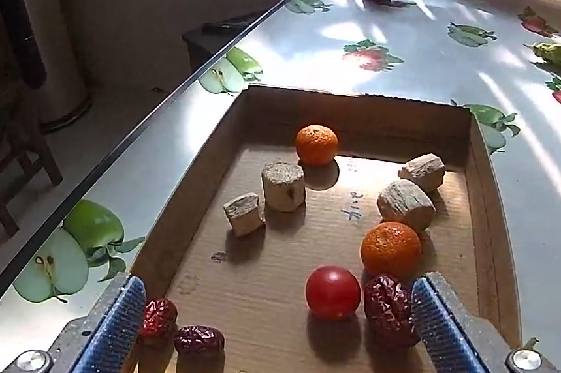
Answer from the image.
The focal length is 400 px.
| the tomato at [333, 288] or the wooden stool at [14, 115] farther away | The wooden stool |
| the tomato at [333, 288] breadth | 3 centimeters |
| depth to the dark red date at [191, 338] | 20 centimeters |
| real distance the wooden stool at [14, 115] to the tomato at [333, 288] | 168 centimeters |
